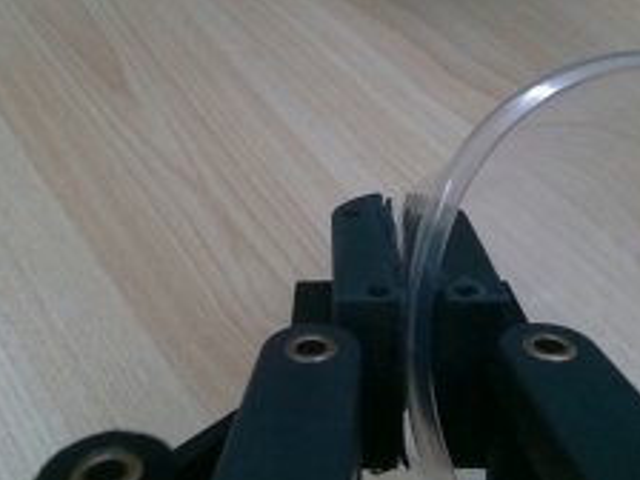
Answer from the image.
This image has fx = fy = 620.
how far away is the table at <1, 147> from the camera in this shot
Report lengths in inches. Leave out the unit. 7.8
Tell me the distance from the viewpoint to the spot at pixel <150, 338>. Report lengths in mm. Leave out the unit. 170
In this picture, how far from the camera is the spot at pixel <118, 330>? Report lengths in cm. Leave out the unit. 17.0
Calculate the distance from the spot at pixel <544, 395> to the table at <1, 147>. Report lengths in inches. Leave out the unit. 7.4
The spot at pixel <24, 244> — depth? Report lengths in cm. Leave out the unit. 18.1
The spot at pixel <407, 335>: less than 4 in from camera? yep
